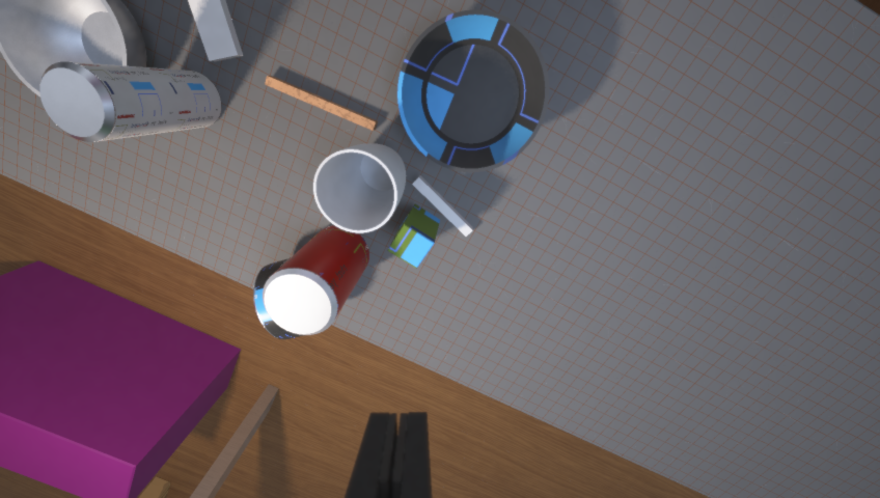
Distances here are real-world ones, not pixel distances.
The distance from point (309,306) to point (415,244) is 4.2 inches.
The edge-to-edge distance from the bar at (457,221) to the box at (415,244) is 0.4 inches.
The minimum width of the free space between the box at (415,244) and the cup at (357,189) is 0.6 inches.
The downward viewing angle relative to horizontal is 67°.
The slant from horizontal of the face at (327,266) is 90°.
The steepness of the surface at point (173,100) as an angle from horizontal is 90°.
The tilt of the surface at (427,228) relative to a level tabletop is 90°.
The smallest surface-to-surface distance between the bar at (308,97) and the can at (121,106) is 2.1 inches.
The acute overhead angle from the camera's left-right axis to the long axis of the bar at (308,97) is 22°.
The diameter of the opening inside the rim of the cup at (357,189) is 2.5 inches.
